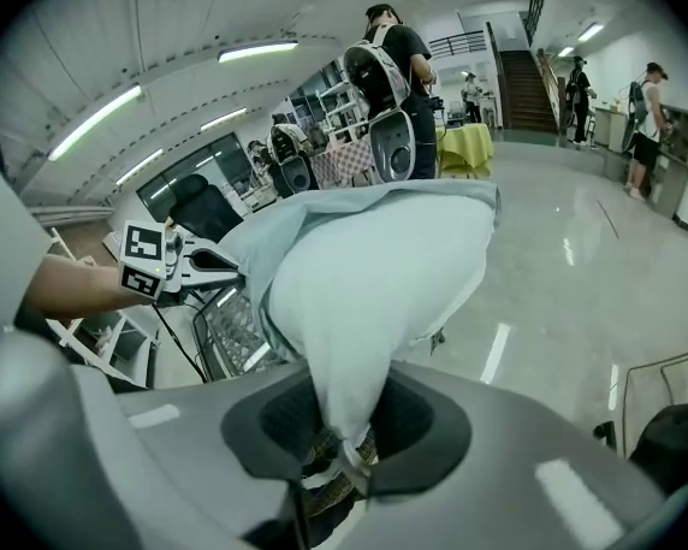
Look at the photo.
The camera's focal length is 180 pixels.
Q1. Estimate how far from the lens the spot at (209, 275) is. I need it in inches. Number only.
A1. 9.9

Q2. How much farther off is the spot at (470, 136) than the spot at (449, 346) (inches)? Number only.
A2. 13.0

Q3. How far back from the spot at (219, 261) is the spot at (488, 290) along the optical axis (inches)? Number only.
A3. 23.9

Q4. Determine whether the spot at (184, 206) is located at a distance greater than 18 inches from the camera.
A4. Yes

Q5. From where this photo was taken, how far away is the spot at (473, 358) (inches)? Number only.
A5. 27.4

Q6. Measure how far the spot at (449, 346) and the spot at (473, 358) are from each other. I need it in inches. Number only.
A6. 5.1

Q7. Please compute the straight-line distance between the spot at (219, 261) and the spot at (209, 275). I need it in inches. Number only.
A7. 1.6

